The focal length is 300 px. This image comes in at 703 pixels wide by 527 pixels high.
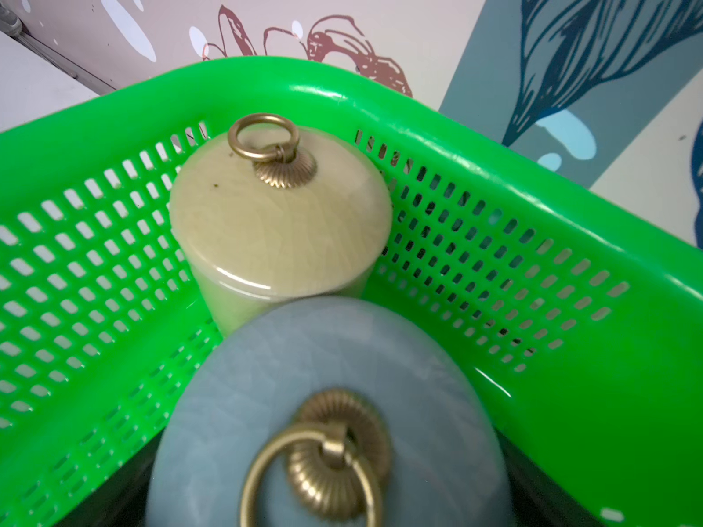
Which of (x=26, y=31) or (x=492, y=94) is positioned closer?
(x=492, y=94)

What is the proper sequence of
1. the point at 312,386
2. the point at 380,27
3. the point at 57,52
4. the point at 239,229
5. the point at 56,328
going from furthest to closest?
the point at 57,52 → the point at 380,27 → the point at 56,328 → the point at 239,229 → the point at 312,386

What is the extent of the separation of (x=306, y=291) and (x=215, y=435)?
4.2cm

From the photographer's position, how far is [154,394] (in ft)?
0.457

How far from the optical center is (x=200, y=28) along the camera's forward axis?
211 millimetres

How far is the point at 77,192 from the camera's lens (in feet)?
0.334

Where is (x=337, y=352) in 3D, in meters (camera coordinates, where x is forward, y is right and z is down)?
(0.066, -0.003, 0.018)

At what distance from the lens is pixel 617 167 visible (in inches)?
5.96

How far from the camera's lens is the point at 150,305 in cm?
14.7

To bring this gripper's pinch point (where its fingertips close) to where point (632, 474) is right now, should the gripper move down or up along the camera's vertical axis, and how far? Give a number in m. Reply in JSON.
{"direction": "down", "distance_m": 0.026}

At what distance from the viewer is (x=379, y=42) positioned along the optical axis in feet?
0.540

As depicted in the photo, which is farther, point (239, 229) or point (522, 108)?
point (522, 108)

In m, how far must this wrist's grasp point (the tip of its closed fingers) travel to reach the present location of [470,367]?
0.109

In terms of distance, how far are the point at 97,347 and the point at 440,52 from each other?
0.217 meters

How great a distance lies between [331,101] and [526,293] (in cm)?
12.6

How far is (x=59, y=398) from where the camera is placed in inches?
4.88

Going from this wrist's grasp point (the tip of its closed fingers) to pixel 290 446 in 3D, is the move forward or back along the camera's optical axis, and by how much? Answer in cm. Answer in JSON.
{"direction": "back", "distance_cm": 4.2}

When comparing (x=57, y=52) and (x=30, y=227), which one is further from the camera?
(x=57, y=52)

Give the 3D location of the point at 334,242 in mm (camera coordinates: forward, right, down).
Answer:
(95, -6, -6)

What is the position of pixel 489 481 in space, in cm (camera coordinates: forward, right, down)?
(6.3, 2.8, 4.1)

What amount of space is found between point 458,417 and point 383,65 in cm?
17.2

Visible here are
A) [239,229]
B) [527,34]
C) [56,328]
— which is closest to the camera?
[239,229]

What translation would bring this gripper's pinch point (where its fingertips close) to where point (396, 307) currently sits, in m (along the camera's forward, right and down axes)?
(0.087, 0.034, -0.025)

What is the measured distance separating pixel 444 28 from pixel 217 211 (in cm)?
13.9

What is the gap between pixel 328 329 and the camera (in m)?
0.069

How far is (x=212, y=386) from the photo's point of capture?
0.062m
